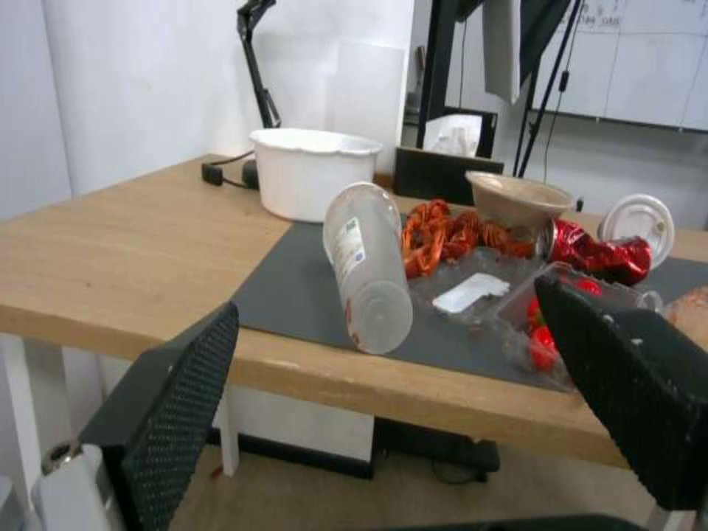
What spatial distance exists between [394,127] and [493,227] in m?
0.350

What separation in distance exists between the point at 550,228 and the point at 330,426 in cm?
80.2

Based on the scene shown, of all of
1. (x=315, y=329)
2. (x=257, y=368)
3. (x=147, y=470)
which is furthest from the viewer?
(x=315, y=329)

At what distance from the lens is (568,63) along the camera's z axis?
2.277 meters

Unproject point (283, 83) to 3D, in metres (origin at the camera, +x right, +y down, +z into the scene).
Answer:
(-0.174, -0.335, 0.837)

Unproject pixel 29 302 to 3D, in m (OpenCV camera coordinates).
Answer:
(-0.284, 0.017, 0.304)

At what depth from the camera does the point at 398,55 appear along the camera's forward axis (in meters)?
0.744

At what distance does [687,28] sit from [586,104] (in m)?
0.583

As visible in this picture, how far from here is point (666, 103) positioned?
2295mm

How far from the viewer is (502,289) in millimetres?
414

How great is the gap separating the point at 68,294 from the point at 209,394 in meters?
0.314

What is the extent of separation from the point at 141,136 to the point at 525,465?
1417mm

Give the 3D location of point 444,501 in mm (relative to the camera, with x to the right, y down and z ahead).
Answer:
(264, 521, 1105)

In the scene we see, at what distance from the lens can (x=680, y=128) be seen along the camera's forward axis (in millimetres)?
2333

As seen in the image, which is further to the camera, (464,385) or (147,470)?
(464,385)

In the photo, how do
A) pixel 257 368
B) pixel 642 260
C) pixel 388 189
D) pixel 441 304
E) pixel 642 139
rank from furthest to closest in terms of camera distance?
1. pixel 642 139
2. pixel 388 189
3. pixel 642 260
4. pixel 441 304
5. pixel 257 368

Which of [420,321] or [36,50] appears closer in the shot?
[420,321]

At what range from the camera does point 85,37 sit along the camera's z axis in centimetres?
85.6

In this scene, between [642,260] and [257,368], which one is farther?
[642,260]

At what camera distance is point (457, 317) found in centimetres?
33.9

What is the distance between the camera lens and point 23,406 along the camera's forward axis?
42.7cm

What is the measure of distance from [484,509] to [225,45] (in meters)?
1.199

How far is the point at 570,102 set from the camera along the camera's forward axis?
2.346 metres
